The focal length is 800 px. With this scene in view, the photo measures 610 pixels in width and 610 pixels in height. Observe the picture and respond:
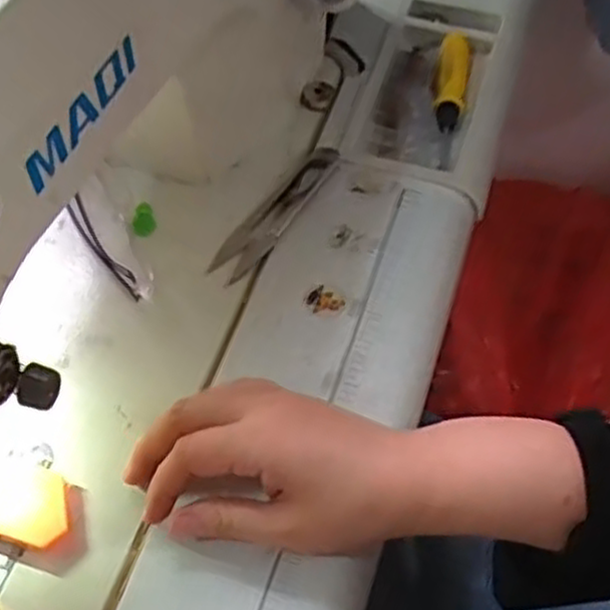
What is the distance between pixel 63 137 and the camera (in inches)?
11.91

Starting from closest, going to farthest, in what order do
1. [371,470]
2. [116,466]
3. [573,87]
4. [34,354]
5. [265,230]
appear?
[371,470] → [116,466] → [34,354] → [265,230] → [573,87]

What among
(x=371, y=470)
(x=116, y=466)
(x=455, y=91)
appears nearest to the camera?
(x=371, y=470)

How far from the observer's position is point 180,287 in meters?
0.472

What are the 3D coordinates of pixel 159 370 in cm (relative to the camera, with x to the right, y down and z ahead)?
(-8.3, 3.7, 44.3)

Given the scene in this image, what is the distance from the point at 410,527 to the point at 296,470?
6.0 centimetres

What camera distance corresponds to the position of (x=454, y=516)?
1.157ft

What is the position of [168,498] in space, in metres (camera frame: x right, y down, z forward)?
(-0.064, 0.090, 0.360)

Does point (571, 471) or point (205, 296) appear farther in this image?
point (205, 296)

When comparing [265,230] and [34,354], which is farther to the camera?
[265,230]

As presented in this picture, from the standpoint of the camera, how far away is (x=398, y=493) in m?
0.351

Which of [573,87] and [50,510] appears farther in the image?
[573,87]

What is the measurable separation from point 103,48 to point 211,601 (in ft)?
0.801

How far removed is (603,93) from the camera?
112.0 cm

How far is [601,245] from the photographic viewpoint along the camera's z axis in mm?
1138

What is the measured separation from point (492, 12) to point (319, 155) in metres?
0.212

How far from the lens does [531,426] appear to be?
0.376 metres

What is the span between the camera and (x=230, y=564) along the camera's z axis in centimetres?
37.1

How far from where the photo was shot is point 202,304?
1.531 feet

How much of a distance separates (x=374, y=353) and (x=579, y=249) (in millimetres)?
760

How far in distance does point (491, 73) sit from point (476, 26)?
0.157 feet

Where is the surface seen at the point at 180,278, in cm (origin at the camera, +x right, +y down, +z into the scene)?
(-7.5, -1.5, 47.5)

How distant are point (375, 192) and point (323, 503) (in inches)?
9.55
